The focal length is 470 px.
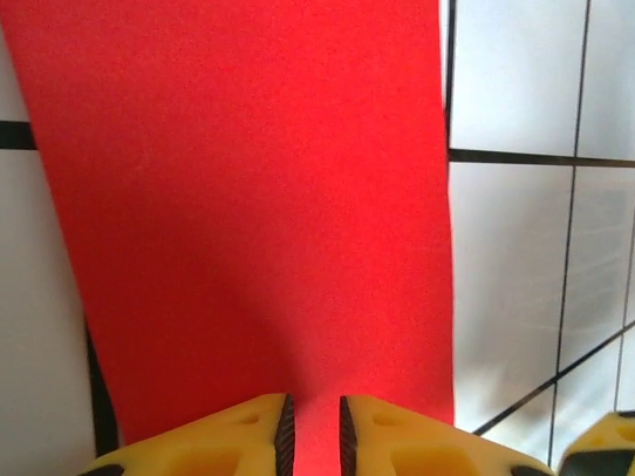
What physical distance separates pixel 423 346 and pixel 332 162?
0.209ft

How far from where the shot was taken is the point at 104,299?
0.08 meters

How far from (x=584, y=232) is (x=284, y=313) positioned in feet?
0.59

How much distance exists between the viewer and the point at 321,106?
10.3 centimetres

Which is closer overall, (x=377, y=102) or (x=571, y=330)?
(x=377, y=102)

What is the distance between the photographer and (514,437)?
0.19 m

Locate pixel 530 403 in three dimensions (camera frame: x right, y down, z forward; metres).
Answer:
(0.092, 0.072, 0.200)

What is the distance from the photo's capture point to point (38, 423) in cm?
7.2

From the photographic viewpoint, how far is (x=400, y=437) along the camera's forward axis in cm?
7.2

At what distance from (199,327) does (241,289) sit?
1.1cm

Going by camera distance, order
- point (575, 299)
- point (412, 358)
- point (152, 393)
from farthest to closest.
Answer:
point (575, 299)
point (412, 358)
point (152, 393)

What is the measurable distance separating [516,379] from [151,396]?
0.16 m

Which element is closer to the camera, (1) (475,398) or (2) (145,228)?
(2) (145,228)

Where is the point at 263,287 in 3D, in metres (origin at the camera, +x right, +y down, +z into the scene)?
(-0.011, 0.010, 0.097)

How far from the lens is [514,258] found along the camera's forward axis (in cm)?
17.5

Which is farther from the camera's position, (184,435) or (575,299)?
(575,299)

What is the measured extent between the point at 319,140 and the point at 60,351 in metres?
0.07

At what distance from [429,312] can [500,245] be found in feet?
0.16

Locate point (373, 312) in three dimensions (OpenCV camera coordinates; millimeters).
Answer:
(14, 19, 120)

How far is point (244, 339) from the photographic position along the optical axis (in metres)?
0.10

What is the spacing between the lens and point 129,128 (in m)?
0.08

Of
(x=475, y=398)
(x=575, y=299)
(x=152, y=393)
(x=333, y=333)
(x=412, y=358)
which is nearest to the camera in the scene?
(x=152, y=393)

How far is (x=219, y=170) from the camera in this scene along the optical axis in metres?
0.09
